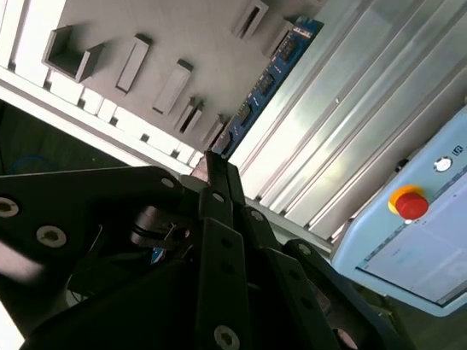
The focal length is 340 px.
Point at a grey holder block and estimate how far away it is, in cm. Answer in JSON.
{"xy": [75, 64], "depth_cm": 33.2}
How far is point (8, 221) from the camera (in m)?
0.072
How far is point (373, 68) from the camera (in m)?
0.336
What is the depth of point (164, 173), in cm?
12.1
